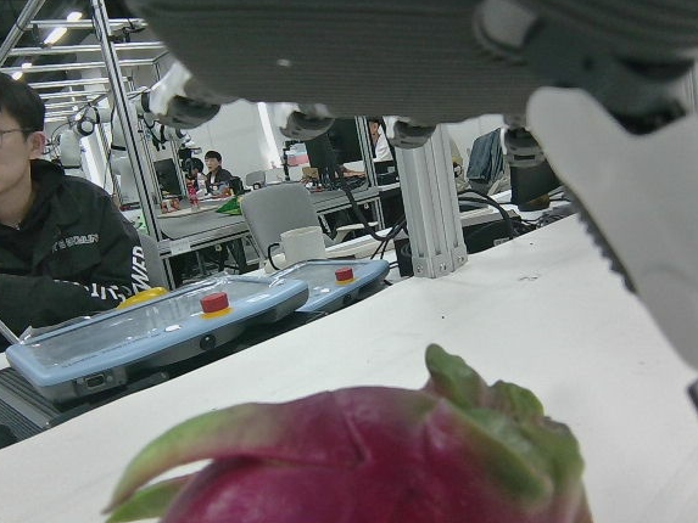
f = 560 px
Find the difference in distance from the camera, the spot at [88, 298] versus the fruit at [379, 471]. In centimetres, please.
Answer:
That's about 92.7 centimeters.
Find the difference in distance from the camera, the spot at [38, 265] versus the spot at [249, 399]. In centimetres, please.
Answer:
That's about 68.3 centimeters.
Find the difference in distance from the camera, the spot at [344, 290] versus the palm at [367, 32]. In centimetres, please.
Answer:
That's about 78.2 centimeters.
What's the depth to the spot at [223, 61] (centimetres)?
Answer:
Its depth is about 8.7 centimeters.
